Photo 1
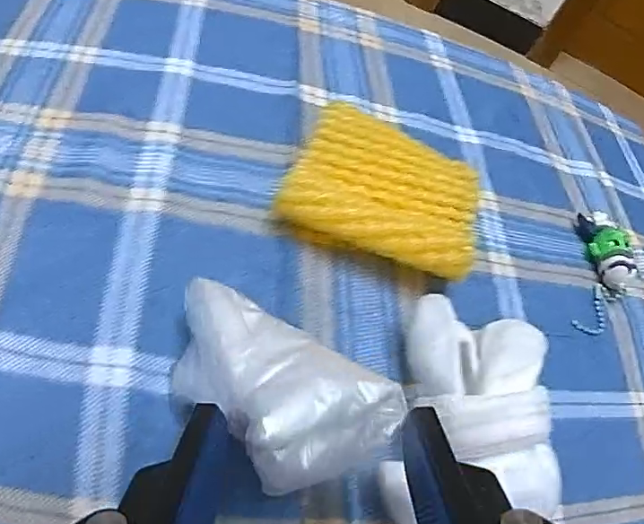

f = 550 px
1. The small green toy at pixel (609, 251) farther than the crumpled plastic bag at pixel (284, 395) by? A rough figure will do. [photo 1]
It's 5 in farther away.
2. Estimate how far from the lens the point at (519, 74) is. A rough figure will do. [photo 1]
Depth: 14 in.
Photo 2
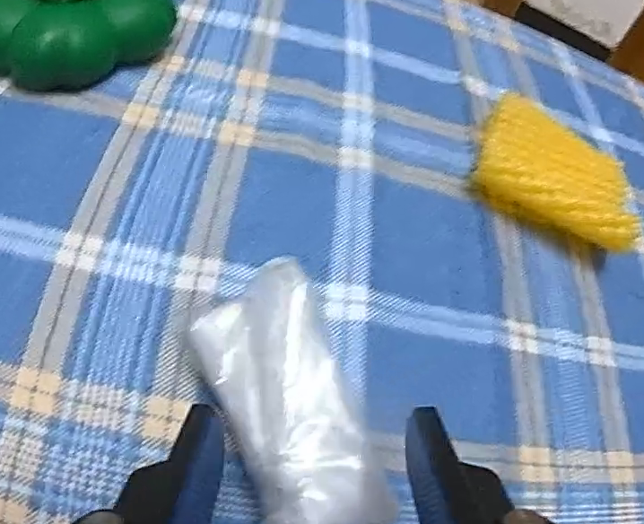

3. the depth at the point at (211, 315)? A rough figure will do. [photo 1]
It's roughly 6 in from the lens.
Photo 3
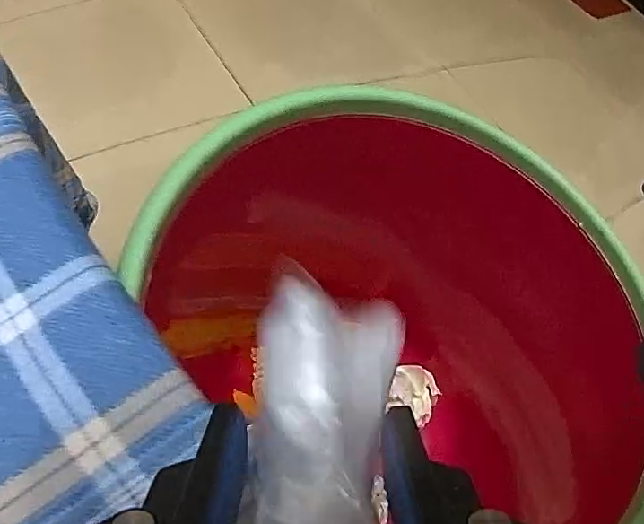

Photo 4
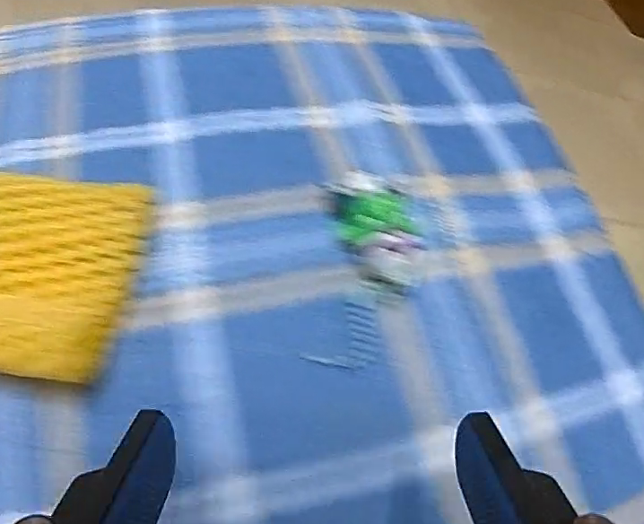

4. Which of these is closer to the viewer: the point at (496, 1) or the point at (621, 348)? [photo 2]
the point at (621, 348)
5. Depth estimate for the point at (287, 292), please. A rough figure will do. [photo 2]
Around 5 in.
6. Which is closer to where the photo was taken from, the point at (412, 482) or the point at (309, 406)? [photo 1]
Should be the point at (412, 482).
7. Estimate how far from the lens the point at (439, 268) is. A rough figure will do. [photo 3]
Close to 14 in.
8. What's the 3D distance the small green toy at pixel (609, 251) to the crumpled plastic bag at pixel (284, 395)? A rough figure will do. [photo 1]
Around 8 in, point to point.
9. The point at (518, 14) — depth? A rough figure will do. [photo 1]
About 62 in.
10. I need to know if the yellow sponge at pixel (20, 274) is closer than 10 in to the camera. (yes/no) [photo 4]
yes
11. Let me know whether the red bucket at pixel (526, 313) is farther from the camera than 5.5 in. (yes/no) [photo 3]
yes
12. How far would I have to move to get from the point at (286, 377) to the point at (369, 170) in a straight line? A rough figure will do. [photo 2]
roughly 4 in
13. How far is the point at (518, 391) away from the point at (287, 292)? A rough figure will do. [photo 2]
Around 4 in.
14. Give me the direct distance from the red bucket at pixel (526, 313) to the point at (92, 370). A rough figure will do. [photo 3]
Approximately 10 in.
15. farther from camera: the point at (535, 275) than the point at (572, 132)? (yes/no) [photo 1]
no
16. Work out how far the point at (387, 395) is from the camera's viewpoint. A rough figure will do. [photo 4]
7 in or so.
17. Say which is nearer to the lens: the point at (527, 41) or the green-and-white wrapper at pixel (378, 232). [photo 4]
Closer: the green-and-white wrapper at pixel (378, 232)
